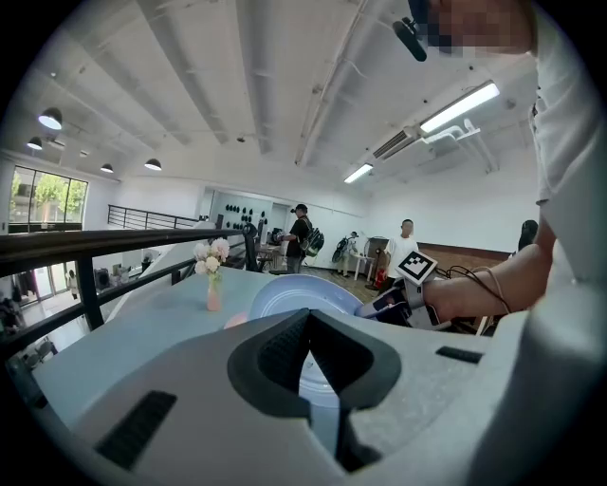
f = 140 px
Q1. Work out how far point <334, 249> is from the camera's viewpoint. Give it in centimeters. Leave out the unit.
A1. 491

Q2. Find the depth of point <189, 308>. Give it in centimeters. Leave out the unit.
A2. 44

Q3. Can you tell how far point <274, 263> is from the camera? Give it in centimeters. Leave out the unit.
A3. 244

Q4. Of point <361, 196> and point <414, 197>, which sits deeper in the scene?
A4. point <361, 196>

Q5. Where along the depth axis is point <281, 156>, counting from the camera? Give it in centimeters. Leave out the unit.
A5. 446

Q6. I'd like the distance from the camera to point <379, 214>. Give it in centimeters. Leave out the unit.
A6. 438

